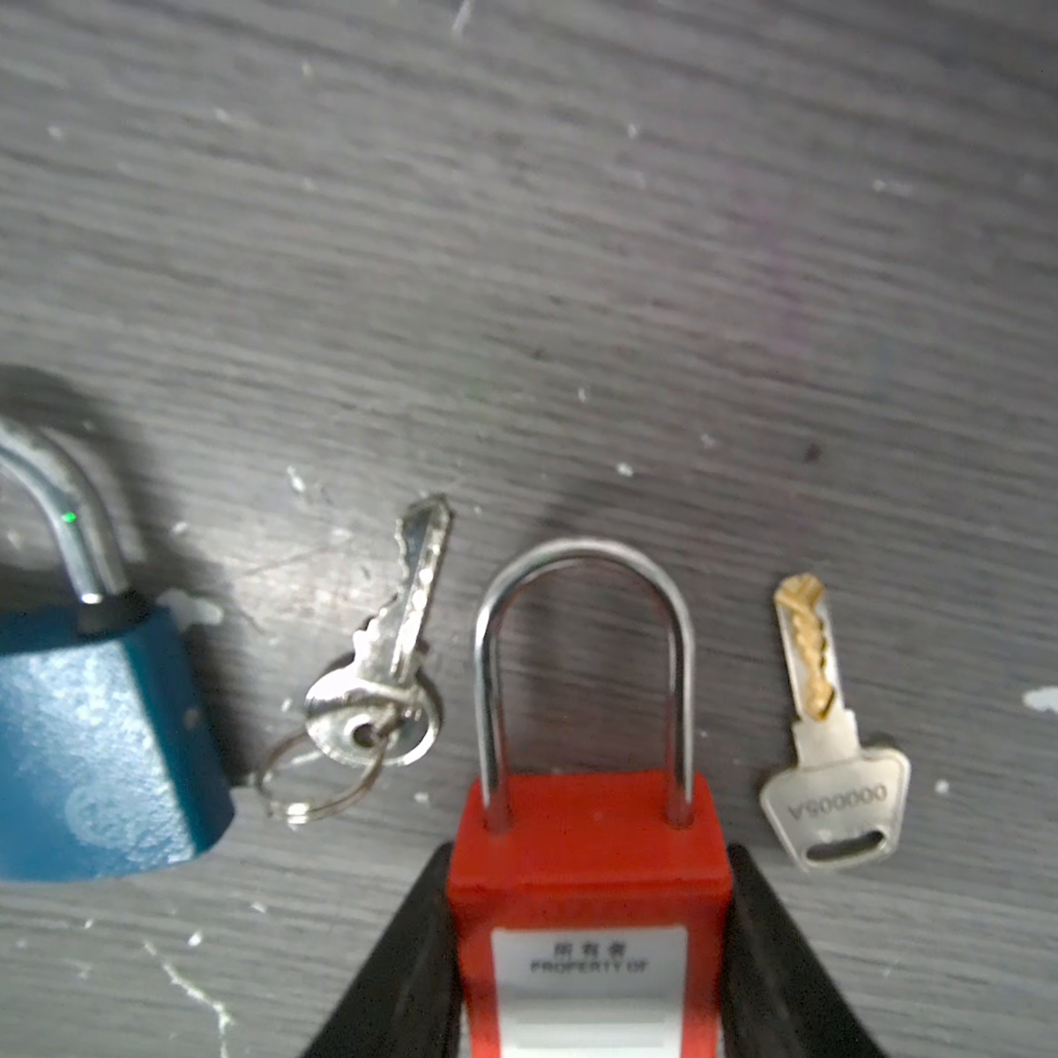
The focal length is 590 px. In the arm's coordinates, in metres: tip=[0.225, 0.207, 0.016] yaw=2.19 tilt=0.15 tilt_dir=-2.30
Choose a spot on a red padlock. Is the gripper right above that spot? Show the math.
Red padlock: at (583, 826)
Going straight down, the gripper lands at: (584, 873)
Error right in the image ~ 0.000 m
Error up in the image ~ 0.014 m
Image right, in the arm's axes = (cos(yaw), sin(yaw)) = (cos(2.19), sin(2.19)) = (-0.580, 0.814)
Image up, in the arm's axes = (-sin(yaw), cos(yaw)) = (-0.814, -0.580)
Move = error right * image right + error up * image up = 0.000 * (-0.580, 0.814) + 0.014 * (-0.814, -0.580) = (-0.011, -0.008) m
New position = tip + move = (0.225, 0.207) + (-0.011, -0.008) = (0.214, 0.199) m
Distance to move = sqrt((-0.011)**2 + (-0.008)**2) = 0.014 m
Lined up (within 0.02 m)? 0.014 < 0.02, so yes
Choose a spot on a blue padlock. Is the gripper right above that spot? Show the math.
Blue padlock: at (49, 733)
Going straight down, the gripper lands at: (584, 873)
Error right in the image ~ -0.070 m
Error up in the image ~ 0.030 m
Image right, in the arm's axes = (cos(yaw), sin(yaw)) = (cos(2.19), sin(2.19)) = (-0.580, 0.814)
Image up, in the arm's axes = (-sin(yaw), cos(yaw)) = (-0.814, -0.580)
Move = error right * image right + error up * image up = -0.070 * (-0.580, 0.814) + 0.030 * (-0.814, -0.580) = (0.016, -0.074) m
New position = tip + move = (0.225, 0.207) + (0.016, -0.074) = (0.241, 0.133) m
Distance to move = sqrt(0.016**2 + (-0.074)**2) = 0.076 m
Lined up (within 0.02 m)? 0.076 >= 0.02, so no
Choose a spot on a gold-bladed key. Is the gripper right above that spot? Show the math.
Gold-bladed key: at (825, 760)
Going straight down, the gripper lands at: (584, 873)
Error right in the image ~ 0.038 m
Error up in the image ~ 0.014 m
Image right, in the arm's axes = (cos(yaw), sin(yaw)) = (cos(2.19), sin(2.19)) = (-0.580, 0.814)
Image up, in the arm's axes = (-sin(yaw), cos(yaw)) = (-0.814, -0.580)
Move = error right * image right + error up * image up = 0.038 * (-0.580, 0.814) + 0.014 * (-0.814, -0.580) = (-0.033, 0.023) m
New position = tip + move = (0.225, 0.207) + (-0.033, 0.023) = (0.192, 0.230) m
Distance to move = sqrt((-0.033)**2 + 0.023**2) = 0.040 m
Lined up (within 0.02 m)? 0.040 >= 0.02, so no
